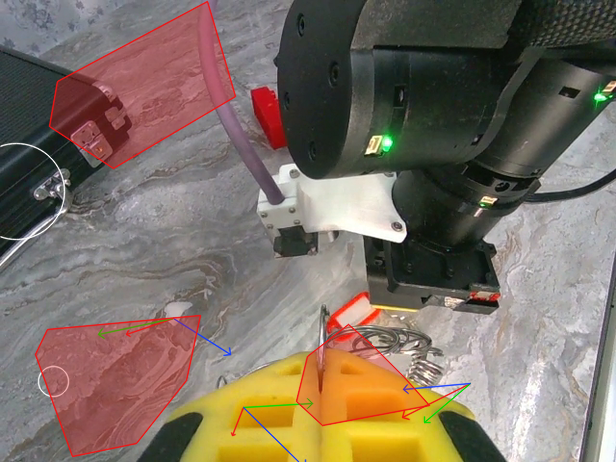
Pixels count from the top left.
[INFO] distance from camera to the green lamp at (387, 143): 112 millimetres
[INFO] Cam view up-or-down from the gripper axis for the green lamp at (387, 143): up
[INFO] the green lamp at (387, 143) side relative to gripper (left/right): right
